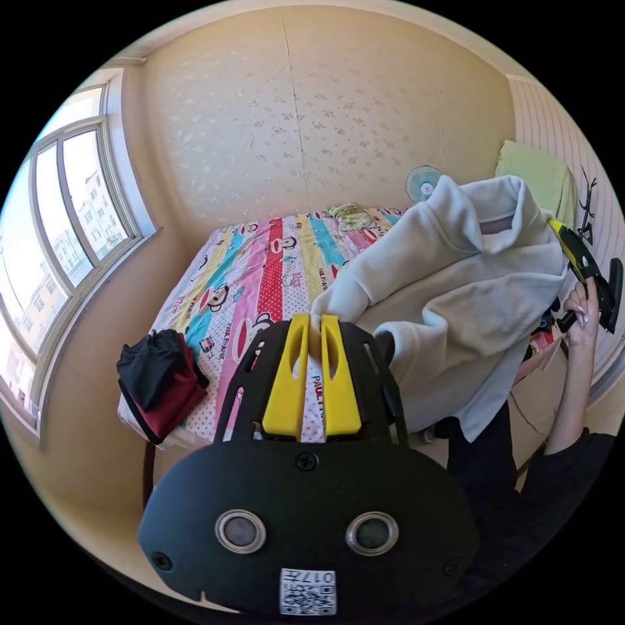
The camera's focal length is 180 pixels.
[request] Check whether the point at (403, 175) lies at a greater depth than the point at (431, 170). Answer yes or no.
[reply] Yes.
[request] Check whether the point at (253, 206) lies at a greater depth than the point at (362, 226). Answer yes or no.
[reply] Yes.
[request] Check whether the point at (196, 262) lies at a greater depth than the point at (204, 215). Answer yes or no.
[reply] No.
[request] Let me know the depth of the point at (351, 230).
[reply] 1.177m.
